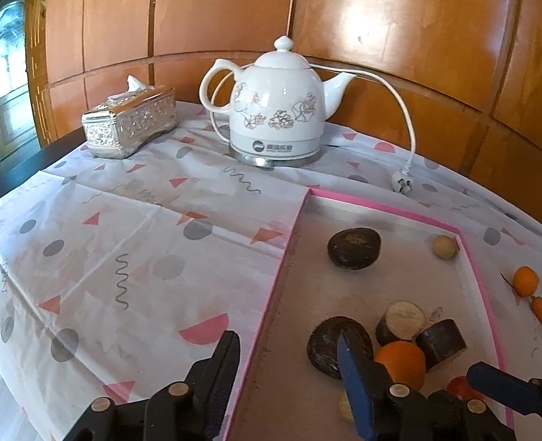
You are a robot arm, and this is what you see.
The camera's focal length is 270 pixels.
- How far from the camera would you say the point at (409, 122) is? [cm] A rough figure will do. Return JSON.
- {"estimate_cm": 33}
- From where the camera sits, does the point at (125, 76) lie nearer than the point at (348, 138)? Return JSON.
- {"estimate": false}
- Okay, the point at (124, 394) versus the point at (246, 63): which one's closer to the camera? Return JSON.
- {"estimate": "point at (124, 394)"}
- the point at (200, 135) further from lens than the point at (185, 73)
Return JSON.
- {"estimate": false}
